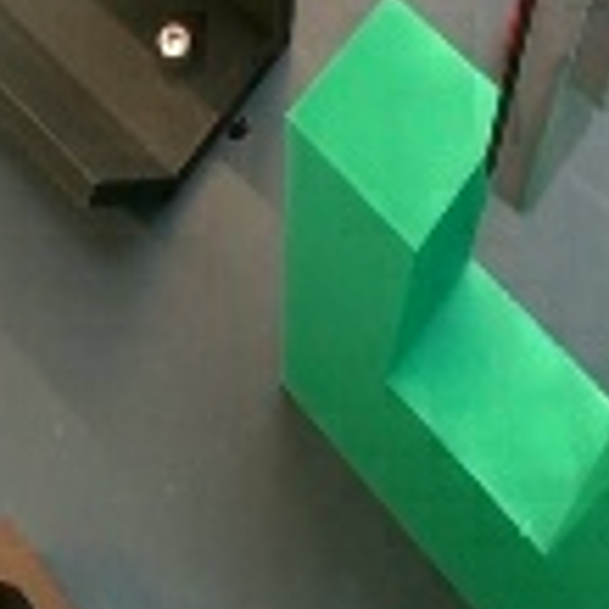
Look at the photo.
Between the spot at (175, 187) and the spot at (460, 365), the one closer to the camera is the spot at (460, 365).
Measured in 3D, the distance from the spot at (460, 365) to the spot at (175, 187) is 10.9 cm.
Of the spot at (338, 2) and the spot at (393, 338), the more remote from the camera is the spot at (338, 2).
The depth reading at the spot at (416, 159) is 15.4 cm.
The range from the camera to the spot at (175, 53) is 26.6 cm.
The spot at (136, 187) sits 24.3 cm from the camera.
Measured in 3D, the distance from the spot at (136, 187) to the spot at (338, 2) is 9.1 cm.
